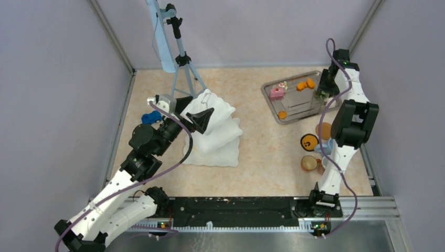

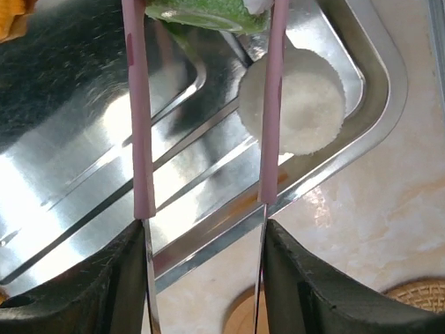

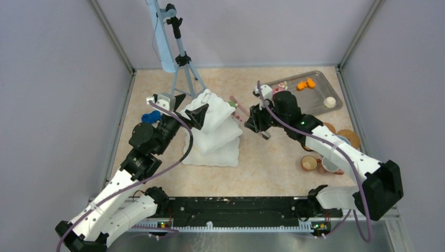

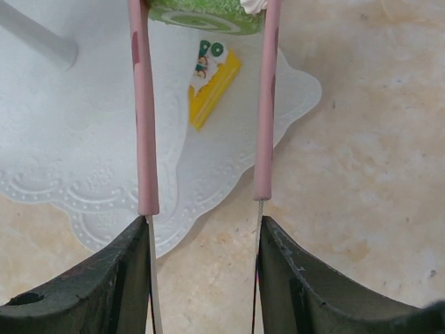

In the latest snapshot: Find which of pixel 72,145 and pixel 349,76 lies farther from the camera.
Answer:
Pixel 349,76.
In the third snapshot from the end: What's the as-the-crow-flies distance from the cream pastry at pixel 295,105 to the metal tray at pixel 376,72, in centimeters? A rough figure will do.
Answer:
5 cm.
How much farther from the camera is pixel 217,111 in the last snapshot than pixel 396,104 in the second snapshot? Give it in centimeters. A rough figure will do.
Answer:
14 cm.
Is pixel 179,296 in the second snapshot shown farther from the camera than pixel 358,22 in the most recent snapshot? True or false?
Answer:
False.
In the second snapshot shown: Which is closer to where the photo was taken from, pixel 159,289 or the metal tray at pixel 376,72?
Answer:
The metal tray at pixel 376,72.
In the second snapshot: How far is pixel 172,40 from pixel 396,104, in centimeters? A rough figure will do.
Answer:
13 cm.
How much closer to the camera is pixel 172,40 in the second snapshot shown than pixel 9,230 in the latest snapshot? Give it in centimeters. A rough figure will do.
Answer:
19 cm.
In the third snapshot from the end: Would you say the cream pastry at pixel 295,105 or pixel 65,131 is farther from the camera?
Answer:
Pixel 65,131.
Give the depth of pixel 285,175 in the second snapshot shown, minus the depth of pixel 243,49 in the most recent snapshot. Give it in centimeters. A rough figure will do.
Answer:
-12 cm.
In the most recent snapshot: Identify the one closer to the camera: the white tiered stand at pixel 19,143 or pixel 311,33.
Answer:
The white tiered stand at pixel 19,143.
